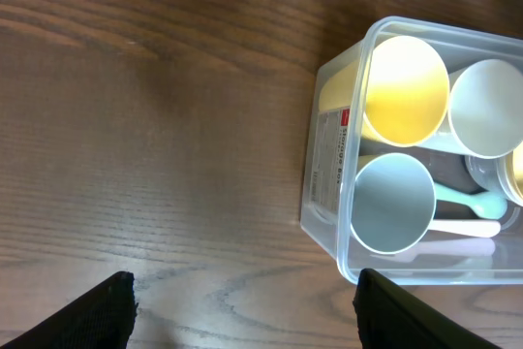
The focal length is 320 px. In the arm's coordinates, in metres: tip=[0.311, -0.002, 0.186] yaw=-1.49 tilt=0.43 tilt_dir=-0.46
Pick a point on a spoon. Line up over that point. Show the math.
Spoon: pixel (486, 203)
Spot straight below the gripper: (189, 197)
Offset right in the picture ≈ 0.329 m
Offset up in the picture ≈ -0.011 m
Picture right, in the arm's axes = (cos(yaw), sin(yaw)) = (cos(-1.49), sin(-1.49)) = (0.081, -0.997)
Picture up, in the arm's axes = (-sin(yaw), cos(yaw)) = (0.997, 0.081)
Move = offset right × picture right + offset up × picture up = 0.329 × (0.081, -0.997) + (-0.011) × (0.997, 0.081) = (0.016, -0.329) m
Goal = tip + move = (0.311, -0.002) + (0.016, -0.329) = (0.327, -0.331) m
Distance to move = √(0.016² + (-0.329)²) = 0.329 m
Lined up before moving (within 0.02 m)? 0.329 ≥ 0.02, so no
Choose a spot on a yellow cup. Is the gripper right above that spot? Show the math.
Yellow cup: pixel (407, 96)
Spot straight below the gripper: (189, 197)
Offset right in the picture ≈ 0.169 m
Offset up in the picture ≈ 0.089 m
Picture right, in the arm's axes = (cos(yaw), sin(yaw)) = (cos(-1.49), sin(-1.49)) = (0.081, -0.997)
Picture up, in the arm's axes = (-sin(yaw), cos(yaw)) = (0.997, 0.081)
Move = offset right × picture right + offset up × picture up = 0.169 × (0.081, -0.997) + 0.089 × (0.997, 0.081) = (0.102, -0.161) m
Goal = tip + move = (0.311, -0.002) + (0.102, -0.161) = (0.413, -0.163) m
Distance to move = √(0.102² + (-0.161)²) = 0.191 m
Lined up (within 0.02 m)? 0.191 ≥ 0.02, so no
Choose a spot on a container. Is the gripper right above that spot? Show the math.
Container: pixel (514, 265)
Spot straight below the gripper: (189, 197)
Offset right in the picture ≈ 0.304 m
Offset up in the picture ≈ -0.062 m
Picture right, in the arm's axes = (cos(yaw), sin(yaw)) = (cos(-1.49), sin(-1.49)) = (0.081, -0.997)
Picture up, in the arm's axes = (-sin(yaw), cos(yaw)) = (0.997, 0.081)
Move = offset right × picture right + offset up × picture up = 0.304 × (0.081, -0.997) + (-0.062) × (0.997, 0.081) = (-0.037, -0.308) m
Goal = tip + move = (0.311, -0.002) + (-0.037, -0.308) = (0.274, -0.310) m
Distance to move = √((-0.037)² + (-0.308)²) = 0.310 m
Lined up (within 0.02 m)? 0.310 ≥ 0.02, so no
